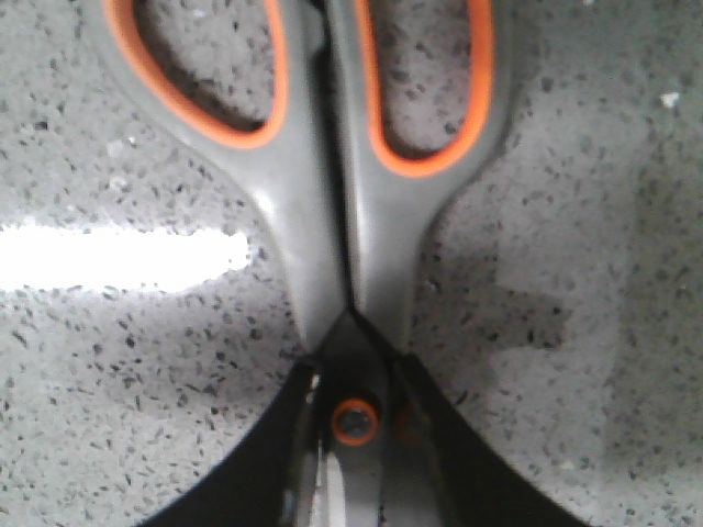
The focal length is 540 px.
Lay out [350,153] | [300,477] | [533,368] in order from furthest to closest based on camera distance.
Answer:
[533,368] → [350,153] → [300,477]

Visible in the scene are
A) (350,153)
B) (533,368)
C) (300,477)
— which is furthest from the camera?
(533,368)

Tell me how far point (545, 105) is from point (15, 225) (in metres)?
0.116

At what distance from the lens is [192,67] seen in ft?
0.364

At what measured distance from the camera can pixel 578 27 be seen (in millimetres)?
111

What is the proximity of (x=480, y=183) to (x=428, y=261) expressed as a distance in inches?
0.81

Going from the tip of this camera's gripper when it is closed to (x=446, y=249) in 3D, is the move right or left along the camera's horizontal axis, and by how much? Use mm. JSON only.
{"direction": "right", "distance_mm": 20}

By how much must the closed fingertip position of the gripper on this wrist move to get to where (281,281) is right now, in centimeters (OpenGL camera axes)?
(-1.7, 2.5, -0.4)

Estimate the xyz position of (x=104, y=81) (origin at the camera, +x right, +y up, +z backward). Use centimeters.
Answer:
(-5.1, 3.5, -11.1)

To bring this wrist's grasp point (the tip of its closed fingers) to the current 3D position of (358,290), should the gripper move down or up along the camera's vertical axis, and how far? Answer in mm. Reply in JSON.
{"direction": "up", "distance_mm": 24}

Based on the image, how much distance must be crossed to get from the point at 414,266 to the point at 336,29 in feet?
0.161

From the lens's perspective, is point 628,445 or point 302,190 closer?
point 302,190

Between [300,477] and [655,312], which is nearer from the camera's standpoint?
[300,477]

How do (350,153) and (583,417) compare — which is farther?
(583,417)

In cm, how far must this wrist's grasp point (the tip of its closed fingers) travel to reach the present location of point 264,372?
2.4

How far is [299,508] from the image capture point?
81 mm

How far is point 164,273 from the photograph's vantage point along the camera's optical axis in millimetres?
120

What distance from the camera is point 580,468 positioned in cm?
13.2

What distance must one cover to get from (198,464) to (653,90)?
13.2cm

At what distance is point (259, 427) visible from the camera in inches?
3.40

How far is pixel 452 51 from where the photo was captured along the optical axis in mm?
111

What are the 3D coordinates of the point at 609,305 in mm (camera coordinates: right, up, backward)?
(58, -12, -124)

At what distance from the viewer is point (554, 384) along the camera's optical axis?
0.417ft

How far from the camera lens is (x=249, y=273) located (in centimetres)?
12.0

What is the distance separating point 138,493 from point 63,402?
0.093 ft

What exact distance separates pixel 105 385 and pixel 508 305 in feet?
0.308

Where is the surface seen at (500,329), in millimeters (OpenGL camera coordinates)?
(33, -18, -124)
